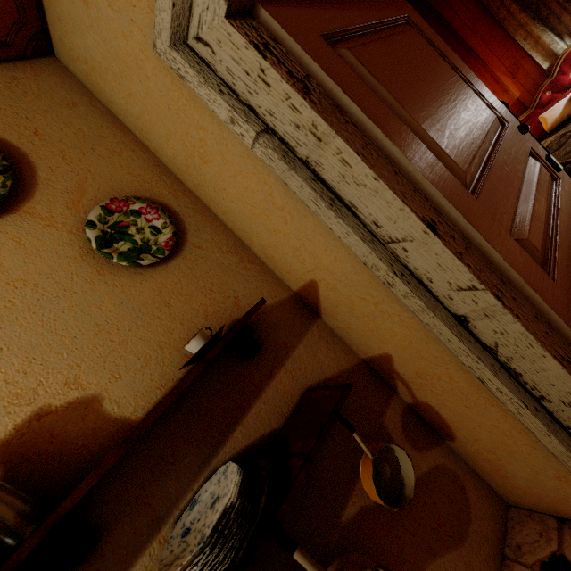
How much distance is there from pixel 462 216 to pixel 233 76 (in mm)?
764

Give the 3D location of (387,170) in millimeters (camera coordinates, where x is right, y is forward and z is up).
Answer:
(282, 789, 317)

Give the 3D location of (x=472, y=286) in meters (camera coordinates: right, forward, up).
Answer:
(0.52, 0.79, 0.00)

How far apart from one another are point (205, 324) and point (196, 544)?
62 centimetres

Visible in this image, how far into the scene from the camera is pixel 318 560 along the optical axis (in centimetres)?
94

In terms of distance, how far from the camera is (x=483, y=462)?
1279 millimetres

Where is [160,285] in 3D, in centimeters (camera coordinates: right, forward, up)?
(-47, 106, 0)

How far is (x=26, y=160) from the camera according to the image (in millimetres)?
1029

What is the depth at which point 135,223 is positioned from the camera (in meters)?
1.10

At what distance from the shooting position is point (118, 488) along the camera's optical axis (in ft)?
2.63

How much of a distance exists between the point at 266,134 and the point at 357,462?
4.04 feet

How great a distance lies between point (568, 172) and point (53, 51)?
335cm

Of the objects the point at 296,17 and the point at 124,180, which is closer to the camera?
the point at 296,17

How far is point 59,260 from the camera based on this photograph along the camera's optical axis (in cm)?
95

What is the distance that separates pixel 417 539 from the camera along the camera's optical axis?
1.11 metres

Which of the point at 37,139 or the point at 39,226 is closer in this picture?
the point at 39,226

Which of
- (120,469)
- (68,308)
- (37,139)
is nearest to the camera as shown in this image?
(120,469)

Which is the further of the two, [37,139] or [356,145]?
[37,139]

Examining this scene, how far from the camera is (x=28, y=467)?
0.74m

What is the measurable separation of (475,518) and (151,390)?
4.89ft

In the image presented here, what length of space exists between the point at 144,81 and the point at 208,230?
0.57 metres

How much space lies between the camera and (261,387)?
3.54 feet

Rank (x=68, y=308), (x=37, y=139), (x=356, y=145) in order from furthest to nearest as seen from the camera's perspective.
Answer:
(x=37, y=139)
(x=68, y=308)
(x=356, y=145)
